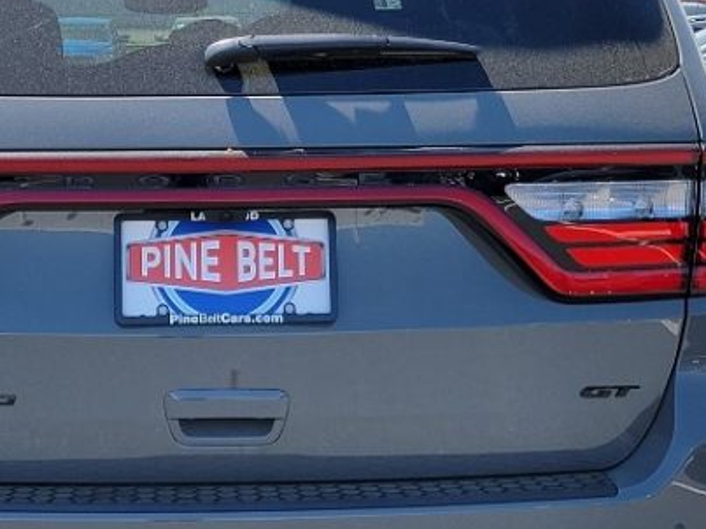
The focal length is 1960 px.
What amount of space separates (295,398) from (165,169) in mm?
411

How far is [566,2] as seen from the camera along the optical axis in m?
3.32

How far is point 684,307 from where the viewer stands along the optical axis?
3.23 m

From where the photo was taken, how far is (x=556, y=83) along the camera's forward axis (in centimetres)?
320

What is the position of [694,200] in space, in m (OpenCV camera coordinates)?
(0.55, -0.10, 3.23)

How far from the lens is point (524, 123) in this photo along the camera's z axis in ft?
10.3

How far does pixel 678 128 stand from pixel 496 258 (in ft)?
1.21

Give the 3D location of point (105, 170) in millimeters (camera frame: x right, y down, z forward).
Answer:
(-380, -145, 3006)

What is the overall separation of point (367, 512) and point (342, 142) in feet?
1.89

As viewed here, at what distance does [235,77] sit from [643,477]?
3.01 ft

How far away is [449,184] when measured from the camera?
3.09 meters

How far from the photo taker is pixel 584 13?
130 inches

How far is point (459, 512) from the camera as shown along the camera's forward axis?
306 cm

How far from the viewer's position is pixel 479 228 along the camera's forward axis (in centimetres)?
312

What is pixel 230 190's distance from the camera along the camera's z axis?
9.97 feet

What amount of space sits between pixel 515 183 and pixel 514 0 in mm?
357

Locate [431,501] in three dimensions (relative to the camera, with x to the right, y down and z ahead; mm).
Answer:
(123, 372, 3072)

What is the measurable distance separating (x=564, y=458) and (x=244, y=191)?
677 millimetres
